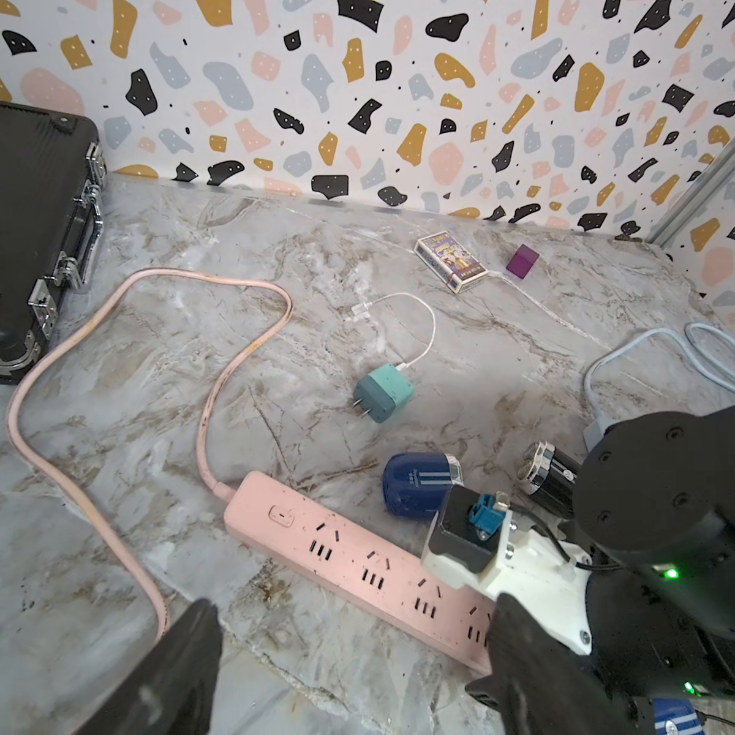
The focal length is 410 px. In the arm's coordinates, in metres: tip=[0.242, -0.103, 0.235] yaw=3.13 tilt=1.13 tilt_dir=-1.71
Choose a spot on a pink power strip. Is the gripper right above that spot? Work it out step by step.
Pink power strip: pixel (274, 519)
Where the gripper would land: (263, 680)
Error right in the image: about -0.006 m (as if seen from straight overhead; perspective puts the point's pixel right of the landing spot)
Error up in the image: about 0.088 m
Image right, in the arm's axes = (cos(yaw), sin(yaw)) = (cos(3.13), sin(3.13)) = (-1.000, 0.012)
Image up, in the arm's axes = (-sin(yaw), cos(yaw)) = (-0.012, -1.000)
Move = error right * image right + error up * image up = -0.006 * (-1.000, 0.012) + 0.088 * (-0.012, -1.000) = (0.005, -0.088) m
New position = tip + move = (0.242, -0.103) + (0.005, -0.088) = (0.247, -0.191) m
Length of the move = sqrt(0.005^2 + (-0.088)^2) = 0.088 m
Lined up (within 0.02 m)? 0.088 >= 0.02, so no
